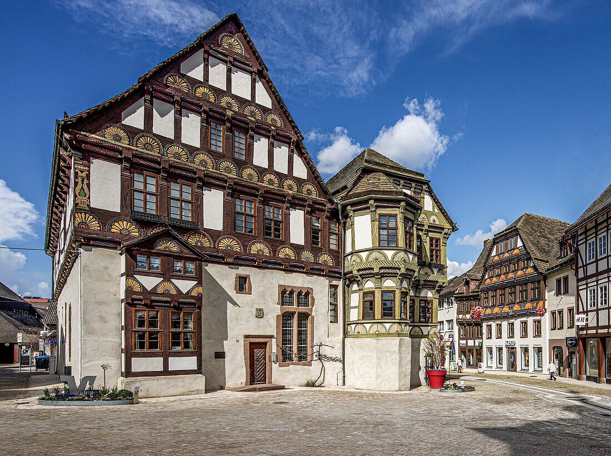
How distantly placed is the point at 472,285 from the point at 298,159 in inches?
1598

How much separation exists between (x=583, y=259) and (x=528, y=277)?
12.1m

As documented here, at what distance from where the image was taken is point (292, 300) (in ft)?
86.0

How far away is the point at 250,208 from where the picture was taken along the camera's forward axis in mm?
25047

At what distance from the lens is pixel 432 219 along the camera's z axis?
32562mm

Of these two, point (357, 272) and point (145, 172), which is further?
point (357, 272)

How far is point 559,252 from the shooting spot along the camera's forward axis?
47.9m

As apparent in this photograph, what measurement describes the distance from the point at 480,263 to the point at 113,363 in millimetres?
52872

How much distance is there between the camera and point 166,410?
1656cm

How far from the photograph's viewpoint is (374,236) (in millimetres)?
27203

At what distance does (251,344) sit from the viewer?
2417 centimetres

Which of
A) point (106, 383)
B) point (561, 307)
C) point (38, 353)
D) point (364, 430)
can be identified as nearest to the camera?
point (364, 430)

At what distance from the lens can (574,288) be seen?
41531mm

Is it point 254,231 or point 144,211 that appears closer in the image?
point 144,211

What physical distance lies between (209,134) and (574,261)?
3002 centimetres

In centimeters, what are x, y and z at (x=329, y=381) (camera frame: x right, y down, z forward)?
(120, 782, 2677)

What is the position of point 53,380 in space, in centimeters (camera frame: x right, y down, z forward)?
(-1302, 789, 2722)

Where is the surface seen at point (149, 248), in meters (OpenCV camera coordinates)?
(-5.92, 0.78, 20.03)

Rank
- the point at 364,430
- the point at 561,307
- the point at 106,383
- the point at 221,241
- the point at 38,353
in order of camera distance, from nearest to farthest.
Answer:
the point at 364,430 → the point at 106,383 → the point at 221,241 → the point at 561,307 → the point at 38,353

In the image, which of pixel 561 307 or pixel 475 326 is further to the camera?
pixel 475 326

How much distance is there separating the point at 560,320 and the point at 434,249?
19202mm

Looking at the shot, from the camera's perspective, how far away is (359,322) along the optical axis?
88.8 ft

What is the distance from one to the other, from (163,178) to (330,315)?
11601 mm
